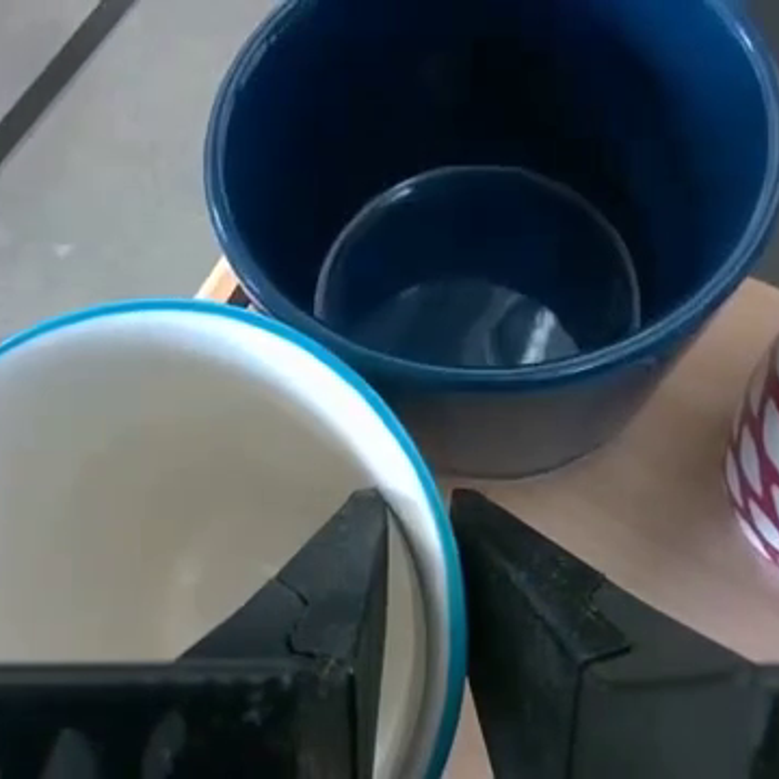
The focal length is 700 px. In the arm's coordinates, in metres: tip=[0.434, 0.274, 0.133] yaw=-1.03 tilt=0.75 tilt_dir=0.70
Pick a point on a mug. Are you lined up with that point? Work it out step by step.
Mug: pixel (122, 531)
Where the gripper would land, going straight down: (419, 517)
Error right in the image ≈ -0.060 m
Error up in the image ≈ 0.005 m
Image right, in the arm's axes = (cos(yaw), sin(yaw)) = (cos(-1.03), sin(-1.03)) = (0.515, -0.857)
Image up, in the arm's axes = (-sin(yaw), cos(yaw)) = (0.857, 0.515)
Move = error right × image right + error up × image up = -0.060 × (0.515, -0.857) + 0.005 × (0.857, 0.515) = (-0.027, 0.054) m
Goal = tip + move = (0.434, 0.274) + (-0.027, 0.054) = (0.407, 0.328) m
Distance to move = √((-0.027)² + 0.054²) = 0.060 m
Lined up (within 0.02 m)? 0.060 ≥ 0.02, so no
